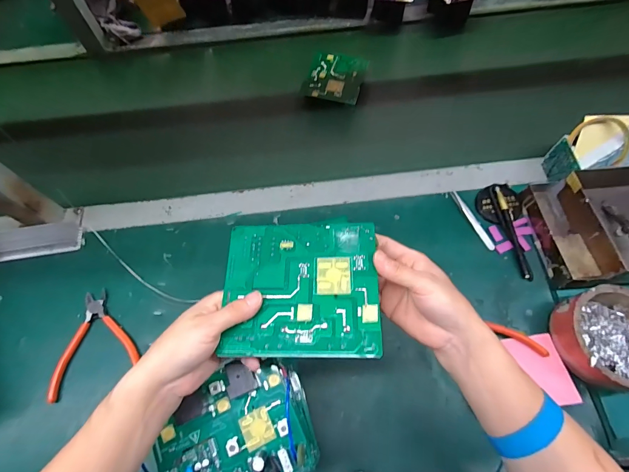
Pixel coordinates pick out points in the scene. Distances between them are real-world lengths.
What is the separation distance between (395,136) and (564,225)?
31.3cm

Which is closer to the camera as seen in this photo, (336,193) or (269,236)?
(269,236)

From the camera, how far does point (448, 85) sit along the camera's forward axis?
0.676 metres

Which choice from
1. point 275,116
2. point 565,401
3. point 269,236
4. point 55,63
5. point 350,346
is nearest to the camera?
point 350,346

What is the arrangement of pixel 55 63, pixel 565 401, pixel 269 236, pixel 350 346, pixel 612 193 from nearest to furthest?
pixel 350 346 < pixel 269 236 < pixel 565 401 < pixel 612 193 < pixel 55 63

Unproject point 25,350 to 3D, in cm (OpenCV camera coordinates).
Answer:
(-40.8, 16.2, 47.6)

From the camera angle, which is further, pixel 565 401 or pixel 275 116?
pixel 275 116

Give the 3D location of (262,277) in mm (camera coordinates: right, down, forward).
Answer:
(-45, 36, 294)

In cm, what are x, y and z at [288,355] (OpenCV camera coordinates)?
(-2.1, 9.4, 26.6)

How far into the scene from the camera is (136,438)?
25.0 centimetres

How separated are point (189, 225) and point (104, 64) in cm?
50.3

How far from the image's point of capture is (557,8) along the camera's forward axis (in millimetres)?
738

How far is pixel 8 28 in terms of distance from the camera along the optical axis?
2.618 ft

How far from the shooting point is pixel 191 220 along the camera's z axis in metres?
0.559

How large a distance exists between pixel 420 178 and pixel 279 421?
1.412 ft

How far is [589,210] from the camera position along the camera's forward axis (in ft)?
1.547

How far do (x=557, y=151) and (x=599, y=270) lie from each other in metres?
0.197

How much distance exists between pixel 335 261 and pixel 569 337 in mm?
351

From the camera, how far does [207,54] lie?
77.6 cm

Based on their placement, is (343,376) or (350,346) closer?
(350,346)

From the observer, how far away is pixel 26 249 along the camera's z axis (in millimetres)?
527

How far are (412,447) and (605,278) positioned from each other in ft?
1.107

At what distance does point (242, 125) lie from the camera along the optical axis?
26.82 inches
